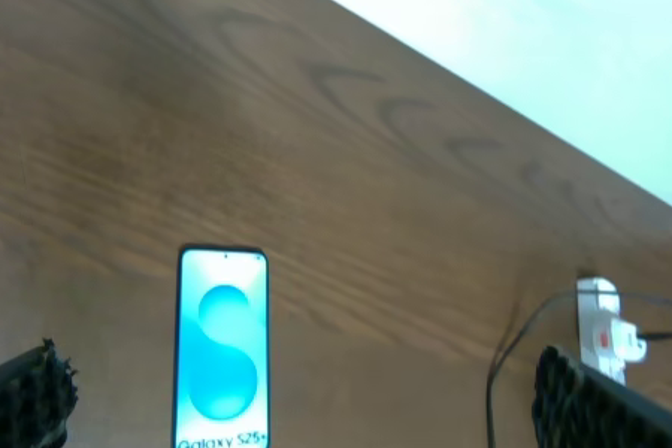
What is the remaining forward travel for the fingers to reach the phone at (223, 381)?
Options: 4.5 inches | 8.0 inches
8.0 inches
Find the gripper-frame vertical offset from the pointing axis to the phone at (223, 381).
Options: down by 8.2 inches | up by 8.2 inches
down by 8.2 inches
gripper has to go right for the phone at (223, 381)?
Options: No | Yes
No
